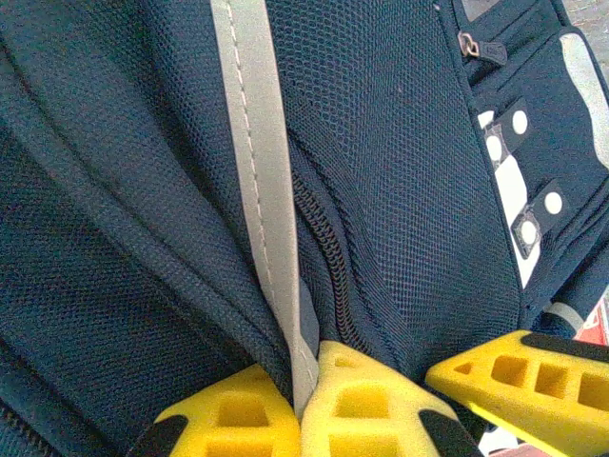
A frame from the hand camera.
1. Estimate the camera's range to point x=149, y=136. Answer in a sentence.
The depth of point x=149, y=136 is 2.8 inches.
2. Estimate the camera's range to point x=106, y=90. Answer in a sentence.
The depth of point x=106, y=90 is 2.7 inches.
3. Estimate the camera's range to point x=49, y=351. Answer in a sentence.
The depth of point x=49, y=351 is 3.1 inches.
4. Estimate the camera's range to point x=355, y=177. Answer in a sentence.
The depth of point x=355, y=177 is 4.3 inches.
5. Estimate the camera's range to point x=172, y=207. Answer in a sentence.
The depth of point x=172, y=207 is 2.8 inches.
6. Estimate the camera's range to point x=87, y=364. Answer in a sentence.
The depth of point x=87, y=364 is 3.2 inches.
